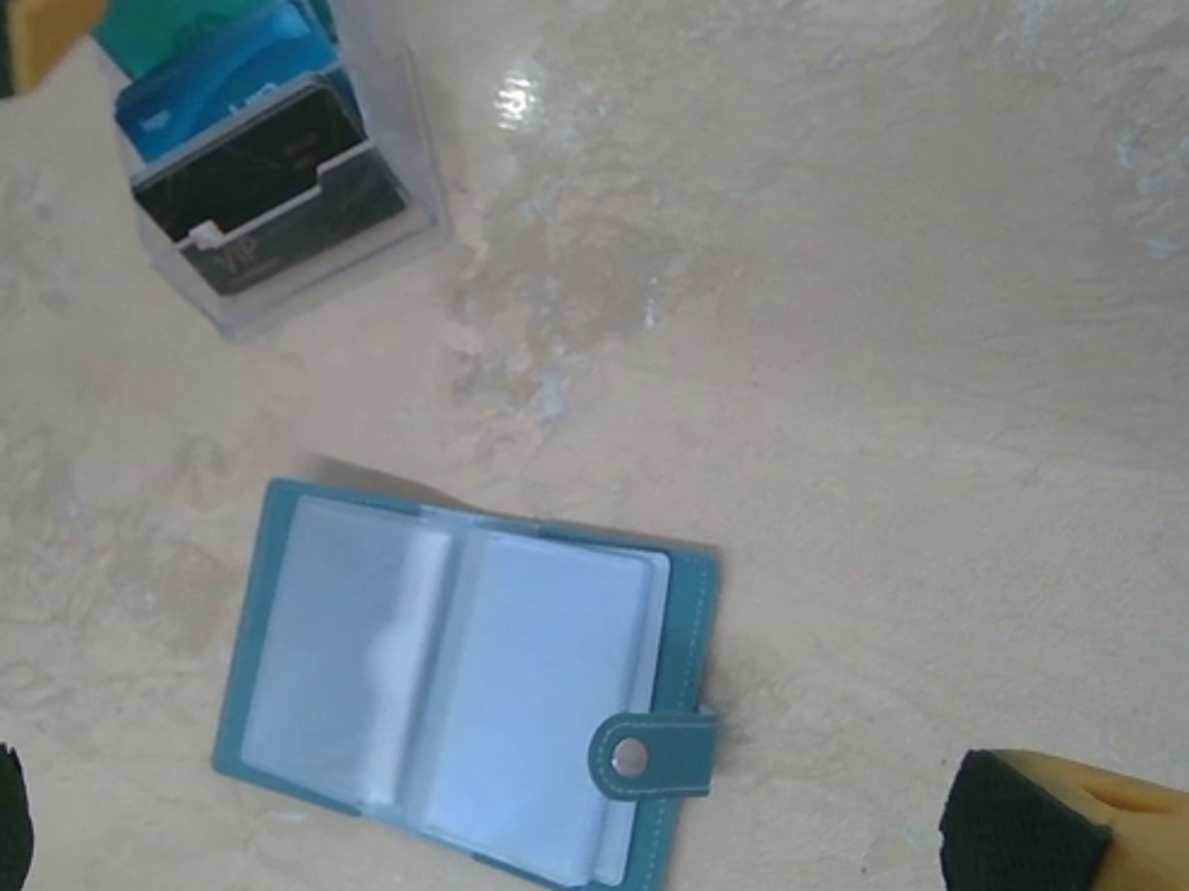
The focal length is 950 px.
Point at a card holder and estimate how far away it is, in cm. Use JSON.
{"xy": [469, 680], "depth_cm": 29.5}
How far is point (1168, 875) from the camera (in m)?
0.066
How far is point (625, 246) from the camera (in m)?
0.316
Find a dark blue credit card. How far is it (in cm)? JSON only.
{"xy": [277, 44], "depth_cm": 33.5}
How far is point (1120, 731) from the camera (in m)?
0.225
